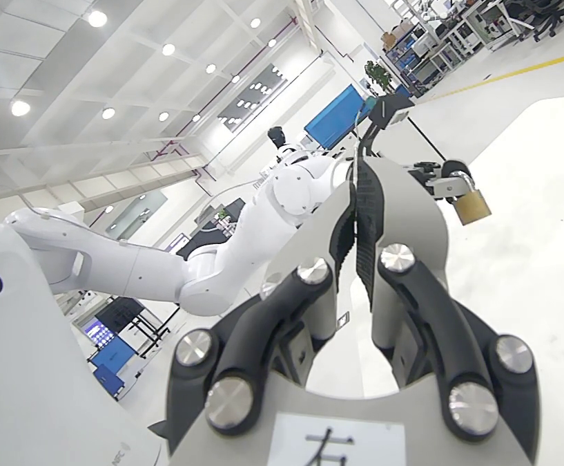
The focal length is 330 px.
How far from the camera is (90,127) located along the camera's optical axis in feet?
16.393

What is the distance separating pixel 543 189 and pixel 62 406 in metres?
0.651

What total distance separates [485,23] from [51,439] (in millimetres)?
6172

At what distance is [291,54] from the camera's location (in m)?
5.970

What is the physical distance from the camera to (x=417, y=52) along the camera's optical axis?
5385 millimetres

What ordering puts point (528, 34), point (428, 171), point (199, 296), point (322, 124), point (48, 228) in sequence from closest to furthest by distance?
point (428, 171) < point (48, 228) < point (199, 296) < point (322, 124) < point (528, 34)

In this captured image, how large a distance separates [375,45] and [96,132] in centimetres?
468.3

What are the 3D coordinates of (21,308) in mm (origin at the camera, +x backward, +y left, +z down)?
(-417, 293, 85)

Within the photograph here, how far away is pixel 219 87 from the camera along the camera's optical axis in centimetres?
623.0

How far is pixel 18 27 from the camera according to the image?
2.838m

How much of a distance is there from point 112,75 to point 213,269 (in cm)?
475.3

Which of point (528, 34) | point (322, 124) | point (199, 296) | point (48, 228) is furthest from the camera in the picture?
point (528, 34)

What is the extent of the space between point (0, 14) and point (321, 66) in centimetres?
463.8

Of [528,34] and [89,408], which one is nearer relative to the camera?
[89,408]

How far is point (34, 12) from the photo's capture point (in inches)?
109.80

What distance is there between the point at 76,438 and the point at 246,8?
19.692ft

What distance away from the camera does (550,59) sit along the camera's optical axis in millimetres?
2558

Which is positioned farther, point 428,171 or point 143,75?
point 143,75

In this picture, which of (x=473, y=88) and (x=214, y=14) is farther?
(x=214, y=14)

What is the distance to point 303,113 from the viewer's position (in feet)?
19.599

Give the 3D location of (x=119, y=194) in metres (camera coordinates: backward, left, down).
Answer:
(-6.030, 2.749, -0.671)

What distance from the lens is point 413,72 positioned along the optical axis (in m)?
5.554

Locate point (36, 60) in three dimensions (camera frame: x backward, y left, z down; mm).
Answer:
(-3272, 2445, -1679)
